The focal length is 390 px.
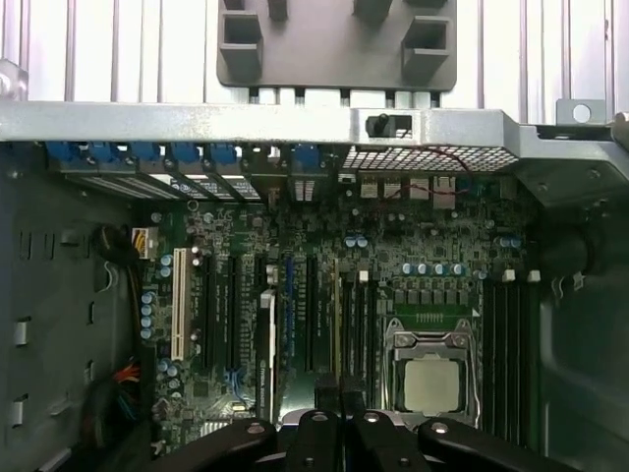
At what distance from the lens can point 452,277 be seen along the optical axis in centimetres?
31.6

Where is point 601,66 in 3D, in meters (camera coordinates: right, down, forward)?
(0.259, -0.157, 0.345)

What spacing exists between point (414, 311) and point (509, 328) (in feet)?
0.258

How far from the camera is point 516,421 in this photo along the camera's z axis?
1.017 feet

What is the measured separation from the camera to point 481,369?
31.4cm

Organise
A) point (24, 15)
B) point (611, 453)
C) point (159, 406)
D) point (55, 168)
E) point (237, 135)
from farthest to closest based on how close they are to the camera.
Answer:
point (24, 15)
point (159, 406)
point (611, 453)
point (55, 168)
point (237, 135)

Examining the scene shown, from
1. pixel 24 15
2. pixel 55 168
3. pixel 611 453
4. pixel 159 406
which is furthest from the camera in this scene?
pixel 24 15

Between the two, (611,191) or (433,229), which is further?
(433,229)

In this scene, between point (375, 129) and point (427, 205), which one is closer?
point (375, 129)

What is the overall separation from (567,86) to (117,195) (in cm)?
38.8

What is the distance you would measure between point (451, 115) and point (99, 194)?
0.220 m

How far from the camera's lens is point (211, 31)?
33.9 cm

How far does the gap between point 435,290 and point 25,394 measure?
27.2cm

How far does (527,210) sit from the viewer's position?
1.048 ft

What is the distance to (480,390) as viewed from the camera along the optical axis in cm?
31.1

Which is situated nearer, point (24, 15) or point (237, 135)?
point (237, 135)

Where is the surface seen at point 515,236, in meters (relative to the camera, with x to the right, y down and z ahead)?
(0.165, -0.004, 0.316)

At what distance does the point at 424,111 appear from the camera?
166 mm

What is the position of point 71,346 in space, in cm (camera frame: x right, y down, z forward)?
(-14.4, 6.2, 22.9)

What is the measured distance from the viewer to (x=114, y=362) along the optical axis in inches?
10.94

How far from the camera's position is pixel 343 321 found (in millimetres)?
309

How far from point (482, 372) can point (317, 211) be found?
186 millimetres

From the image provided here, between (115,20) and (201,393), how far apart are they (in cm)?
32.7
